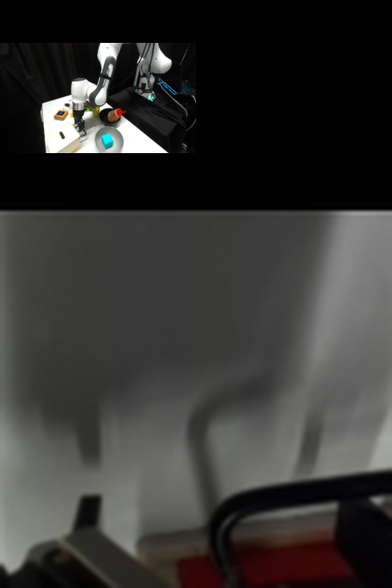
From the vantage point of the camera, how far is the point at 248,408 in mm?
184

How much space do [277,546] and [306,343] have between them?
96 mm

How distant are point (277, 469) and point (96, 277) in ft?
0.368

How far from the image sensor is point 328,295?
17.2 centimetres

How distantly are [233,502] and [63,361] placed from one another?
0.080 metres

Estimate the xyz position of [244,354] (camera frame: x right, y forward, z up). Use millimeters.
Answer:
(18, 175, 14)

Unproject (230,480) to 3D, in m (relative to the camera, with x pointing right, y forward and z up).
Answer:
(0.015, 0.197, -0.040)

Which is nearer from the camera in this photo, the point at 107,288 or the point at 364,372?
the point at 107,288

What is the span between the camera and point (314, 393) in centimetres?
18.7

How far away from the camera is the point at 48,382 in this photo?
16.3 centimetres

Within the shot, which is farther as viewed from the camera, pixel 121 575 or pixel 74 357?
pixel 74 357

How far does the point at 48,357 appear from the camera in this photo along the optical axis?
0.160 meters

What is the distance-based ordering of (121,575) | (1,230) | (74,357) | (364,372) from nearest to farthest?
(121,575) → (1,230) → (74,357) → (364,372)

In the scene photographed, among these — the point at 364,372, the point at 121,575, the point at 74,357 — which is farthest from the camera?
the point at 364,372

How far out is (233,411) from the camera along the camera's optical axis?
0.602 feet

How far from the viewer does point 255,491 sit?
145 millimetres

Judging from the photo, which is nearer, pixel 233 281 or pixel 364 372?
pixel 233 281

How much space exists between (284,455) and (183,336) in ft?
0.235

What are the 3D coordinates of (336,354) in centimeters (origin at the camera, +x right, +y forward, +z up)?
(5.3, 18.2, 1.4)

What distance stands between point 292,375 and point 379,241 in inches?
2.08

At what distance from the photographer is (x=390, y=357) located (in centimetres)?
18.7

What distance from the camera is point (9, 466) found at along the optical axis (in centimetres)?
17.3

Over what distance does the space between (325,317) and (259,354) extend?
0.026m
